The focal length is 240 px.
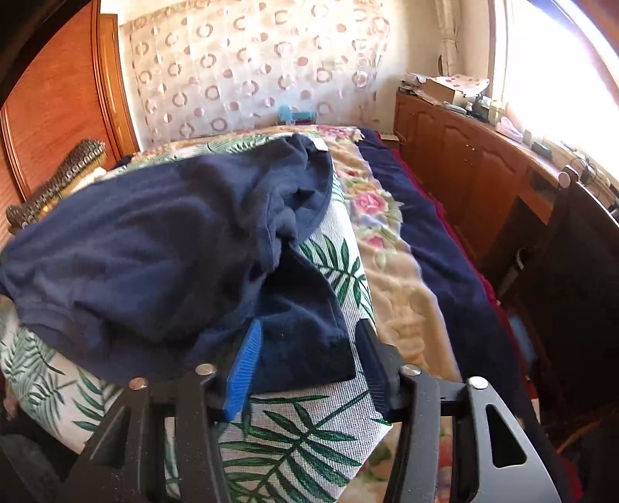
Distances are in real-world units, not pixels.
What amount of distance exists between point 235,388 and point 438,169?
5.233 feet

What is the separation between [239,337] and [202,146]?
0.43 meters

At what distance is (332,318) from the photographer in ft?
0.45

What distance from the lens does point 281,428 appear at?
100 millimetres

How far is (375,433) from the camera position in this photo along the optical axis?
0.316 feet

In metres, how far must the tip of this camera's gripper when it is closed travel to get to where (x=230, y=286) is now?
0.05

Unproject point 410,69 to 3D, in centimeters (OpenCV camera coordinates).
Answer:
(85.0, -163.6, 137.7)

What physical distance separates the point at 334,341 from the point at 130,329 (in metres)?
0.13

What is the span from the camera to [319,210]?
7.89 inches

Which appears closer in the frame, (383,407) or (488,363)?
(383,407)

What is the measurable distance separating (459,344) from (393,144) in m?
1.87

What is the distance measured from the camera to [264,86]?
60.39 inches

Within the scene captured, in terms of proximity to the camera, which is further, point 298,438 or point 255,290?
point 255,290

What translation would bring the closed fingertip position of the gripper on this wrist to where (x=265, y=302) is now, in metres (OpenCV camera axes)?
(-0.027, -0.014, 0.014)

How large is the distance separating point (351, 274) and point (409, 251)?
437 millimetres

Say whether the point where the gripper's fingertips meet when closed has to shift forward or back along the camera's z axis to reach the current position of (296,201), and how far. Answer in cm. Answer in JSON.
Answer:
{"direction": "forward", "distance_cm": 6.9}

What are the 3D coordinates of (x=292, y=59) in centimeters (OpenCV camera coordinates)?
(-13.1, -161.7, 136.6)

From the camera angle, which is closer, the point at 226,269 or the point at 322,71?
the point at 226,269

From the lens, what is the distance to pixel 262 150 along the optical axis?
0.26m

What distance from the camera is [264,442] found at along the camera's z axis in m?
0.09

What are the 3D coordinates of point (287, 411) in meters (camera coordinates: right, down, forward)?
(-0.011, 0.074, 0.106)

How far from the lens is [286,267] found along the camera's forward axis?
155mm

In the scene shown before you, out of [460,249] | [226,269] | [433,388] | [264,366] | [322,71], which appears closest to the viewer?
[433,388]

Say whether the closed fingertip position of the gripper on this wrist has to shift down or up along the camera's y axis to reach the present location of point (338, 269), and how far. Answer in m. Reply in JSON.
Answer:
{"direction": "up", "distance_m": 0.033}

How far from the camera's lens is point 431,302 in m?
0.43

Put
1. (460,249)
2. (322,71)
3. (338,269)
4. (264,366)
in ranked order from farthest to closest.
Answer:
1. (322,71)
2. (460,249)
3. (338,269)
4. (264,366)

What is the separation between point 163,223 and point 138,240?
1.20 inches
